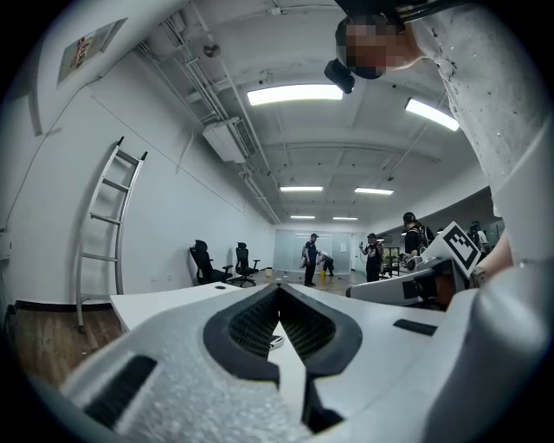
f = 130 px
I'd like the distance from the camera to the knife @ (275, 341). About 10 inches.
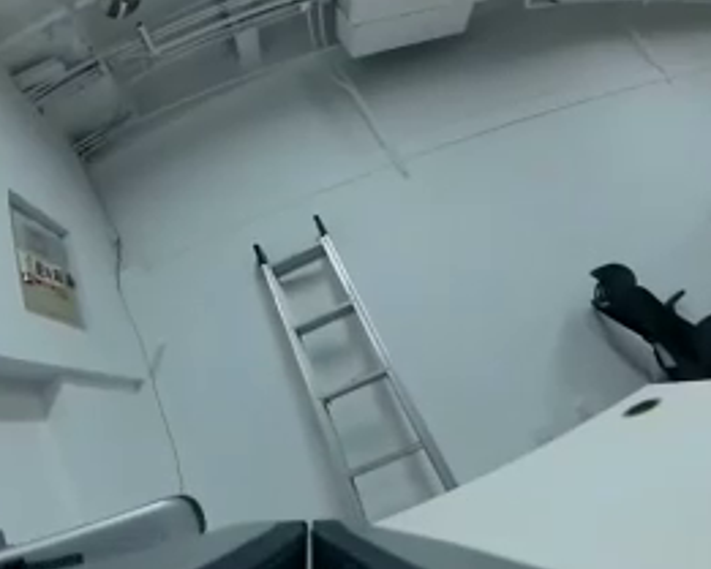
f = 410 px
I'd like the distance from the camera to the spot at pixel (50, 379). About 51 inches.
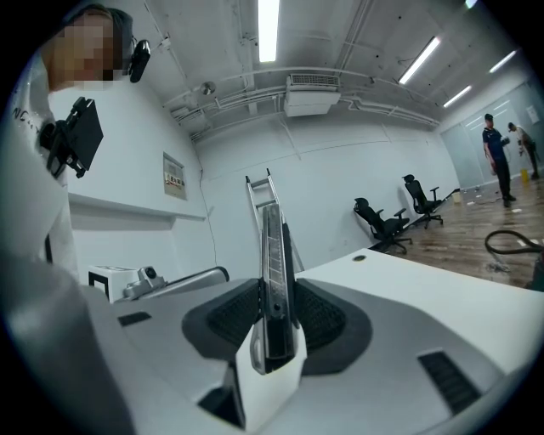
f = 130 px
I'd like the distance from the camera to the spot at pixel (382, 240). About 72 inches.
